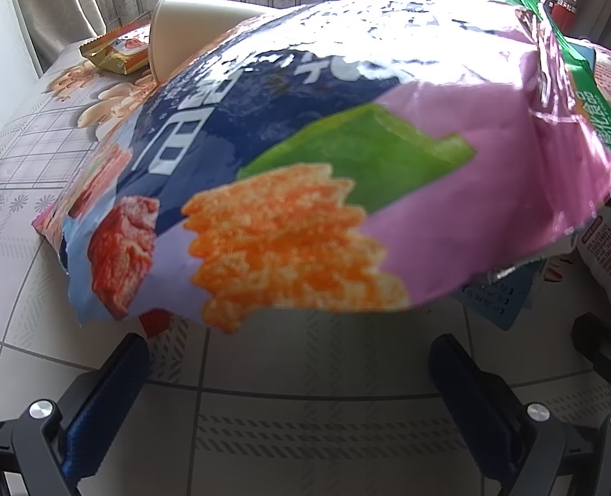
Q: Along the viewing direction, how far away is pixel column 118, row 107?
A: 21.3cm
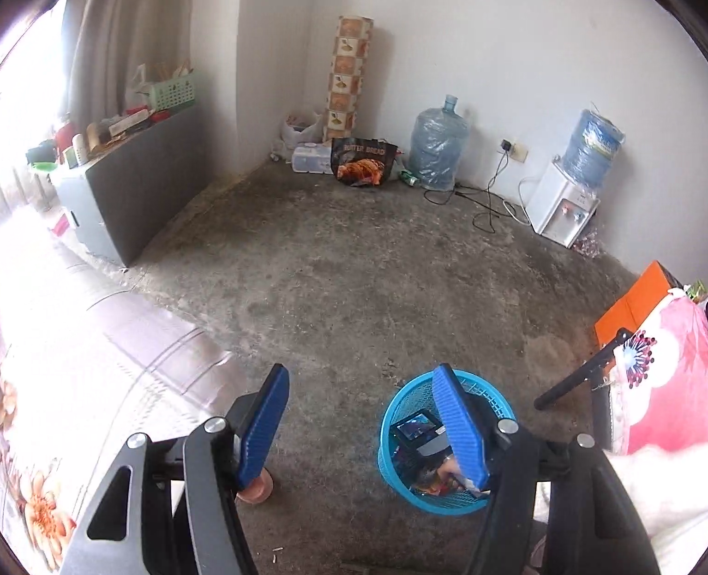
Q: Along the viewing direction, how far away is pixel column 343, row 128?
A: 123.2cm
